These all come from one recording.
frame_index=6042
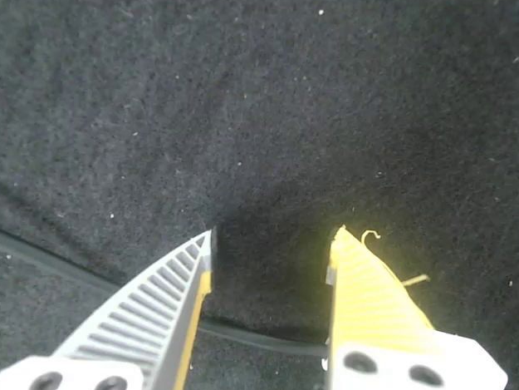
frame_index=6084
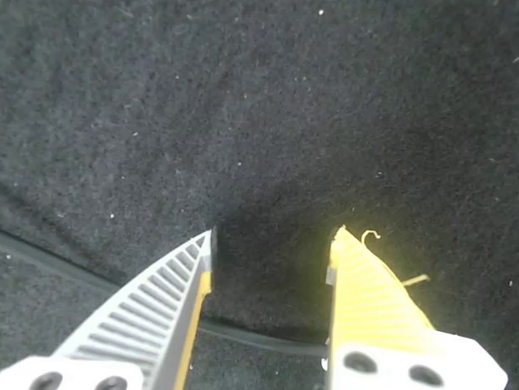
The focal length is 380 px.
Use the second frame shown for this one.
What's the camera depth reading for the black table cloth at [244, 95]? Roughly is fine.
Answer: Its depth is about 0.11 m.
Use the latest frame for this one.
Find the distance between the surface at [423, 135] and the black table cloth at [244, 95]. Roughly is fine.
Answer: roughly 0.06 m
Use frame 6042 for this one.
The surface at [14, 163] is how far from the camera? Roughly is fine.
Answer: Looks like 0.11 m.
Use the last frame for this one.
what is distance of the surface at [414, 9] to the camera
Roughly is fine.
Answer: About 0.11 m.
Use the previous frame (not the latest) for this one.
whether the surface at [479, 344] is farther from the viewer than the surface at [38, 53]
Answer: yes
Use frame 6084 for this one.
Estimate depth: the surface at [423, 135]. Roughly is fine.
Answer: Close to 0.12 m.
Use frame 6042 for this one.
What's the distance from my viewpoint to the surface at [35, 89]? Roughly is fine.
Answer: It's 0.11 m away.
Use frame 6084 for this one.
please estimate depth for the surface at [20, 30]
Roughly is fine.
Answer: About 0.10 m from the camera.
